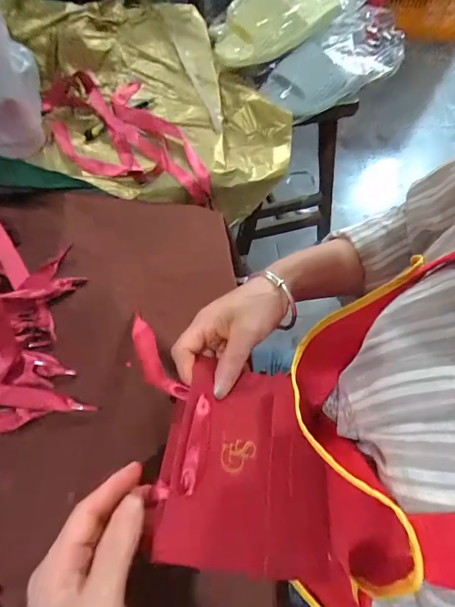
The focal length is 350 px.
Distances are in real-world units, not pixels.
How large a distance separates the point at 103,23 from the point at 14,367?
576 millimetres

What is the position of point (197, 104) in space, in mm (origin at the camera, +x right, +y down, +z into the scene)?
(-47, -314, 557)

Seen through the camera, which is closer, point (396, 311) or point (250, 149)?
point (396, 311)

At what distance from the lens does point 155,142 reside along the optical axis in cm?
50.4

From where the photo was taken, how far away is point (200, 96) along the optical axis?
567 mm

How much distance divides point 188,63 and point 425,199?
483mm

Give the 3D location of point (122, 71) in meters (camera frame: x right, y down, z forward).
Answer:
(-0.171, -0.380, 0.578)

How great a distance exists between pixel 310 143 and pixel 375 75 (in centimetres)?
47.1

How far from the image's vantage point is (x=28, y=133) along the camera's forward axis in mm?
441

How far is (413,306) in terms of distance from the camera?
0.198 metres

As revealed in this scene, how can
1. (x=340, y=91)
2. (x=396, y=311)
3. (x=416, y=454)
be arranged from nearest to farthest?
(x=416, y=454), (x=396, y=311), (x=340, y=91)

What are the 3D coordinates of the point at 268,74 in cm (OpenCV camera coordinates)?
(7.5, -42.5, 65.3)

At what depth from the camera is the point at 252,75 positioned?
0.653 m

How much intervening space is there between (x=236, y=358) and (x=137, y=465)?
0.343ft

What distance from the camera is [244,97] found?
2.054ft

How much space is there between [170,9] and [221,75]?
155 millimetres

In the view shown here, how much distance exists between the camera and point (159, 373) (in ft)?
0.898

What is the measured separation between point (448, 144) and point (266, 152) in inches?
54.80

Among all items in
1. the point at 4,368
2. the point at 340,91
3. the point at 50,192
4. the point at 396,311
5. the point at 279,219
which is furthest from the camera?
the point at 279,219

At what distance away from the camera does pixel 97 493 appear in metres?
0.225

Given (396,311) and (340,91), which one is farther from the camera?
(340,91)

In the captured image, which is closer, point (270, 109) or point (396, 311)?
point (396, 311)

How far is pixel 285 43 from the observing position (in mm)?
622
